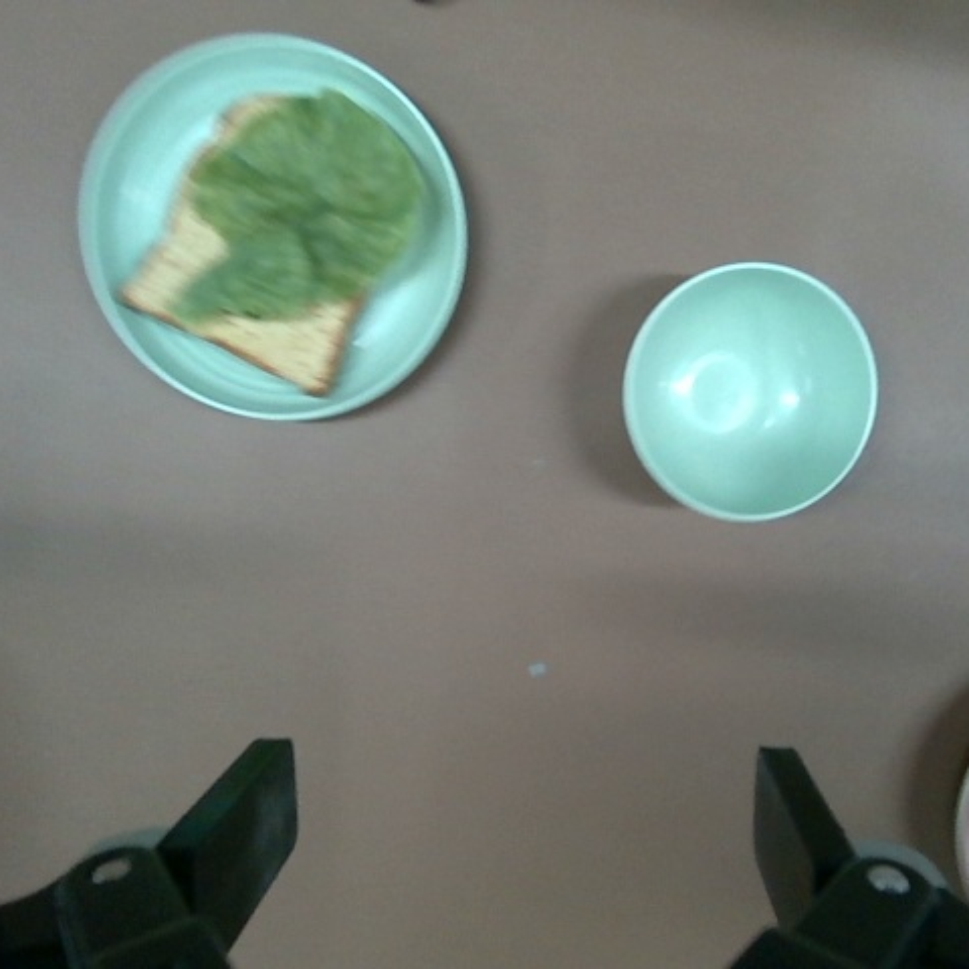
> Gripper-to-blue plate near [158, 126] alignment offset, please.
You'd go 21.2 cm to the left and 23.5 cm up.
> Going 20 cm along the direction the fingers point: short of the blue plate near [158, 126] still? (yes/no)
Yes
